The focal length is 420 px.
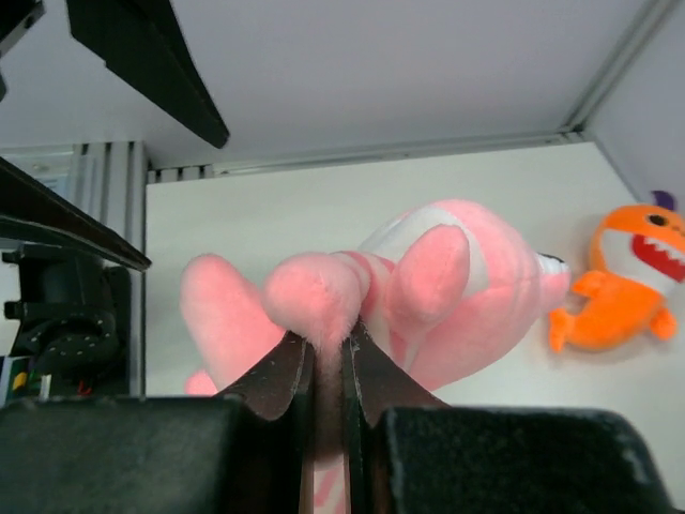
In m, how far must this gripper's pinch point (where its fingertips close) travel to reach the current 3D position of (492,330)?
0.07

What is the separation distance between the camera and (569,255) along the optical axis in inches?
22.25

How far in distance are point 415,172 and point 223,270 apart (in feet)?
1.63

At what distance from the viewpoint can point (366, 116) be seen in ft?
2.10

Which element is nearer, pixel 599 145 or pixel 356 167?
pixel 356 167

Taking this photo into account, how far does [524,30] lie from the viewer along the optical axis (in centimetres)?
57.3

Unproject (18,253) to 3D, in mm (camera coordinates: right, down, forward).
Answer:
(-242, -5, 309)

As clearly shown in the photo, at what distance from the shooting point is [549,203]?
611 millimetres

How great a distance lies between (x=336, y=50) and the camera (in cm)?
53.8

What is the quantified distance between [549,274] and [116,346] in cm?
38.2

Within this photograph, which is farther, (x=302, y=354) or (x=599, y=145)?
(x=599, y=145)

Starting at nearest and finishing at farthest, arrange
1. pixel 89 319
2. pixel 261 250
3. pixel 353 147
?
pixel 89 319 < pixel 261 250 < pixel 353 147

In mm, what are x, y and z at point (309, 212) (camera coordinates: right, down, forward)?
(-43, -63, 554)

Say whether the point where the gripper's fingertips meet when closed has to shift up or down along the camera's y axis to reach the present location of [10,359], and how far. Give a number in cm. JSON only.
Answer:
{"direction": "down", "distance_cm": 8.0}

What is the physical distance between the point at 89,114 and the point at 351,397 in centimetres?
60.6

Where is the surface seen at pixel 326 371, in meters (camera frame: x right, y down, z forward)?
(-0.003, 0.024, 0.091)

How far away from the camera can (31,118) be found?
20.54 inches

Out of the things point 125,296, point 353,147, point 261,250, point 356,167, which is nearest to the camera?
point 125,296

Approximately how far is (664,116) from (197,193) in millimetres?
673

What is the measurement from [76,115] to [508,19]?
581 millimetres

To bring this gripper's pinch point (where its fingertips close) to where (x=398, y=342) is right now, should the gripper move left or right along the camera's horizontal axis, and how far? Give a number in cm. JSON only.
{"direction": "right", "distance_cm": 2.4}

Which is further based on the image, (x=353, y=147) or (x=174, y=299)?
(x=353, y=147)

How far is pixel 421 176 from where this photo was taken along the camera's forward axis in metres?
0.61

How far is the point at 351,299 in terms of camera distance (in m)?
0.12

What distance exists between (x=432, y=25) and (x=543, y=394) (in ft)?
1.54

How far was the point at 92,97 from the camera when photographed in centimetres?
52.0

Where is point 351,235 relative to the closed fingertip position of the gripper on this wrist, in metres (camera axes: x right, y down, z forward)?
(0.016, -0.053, 0.393)
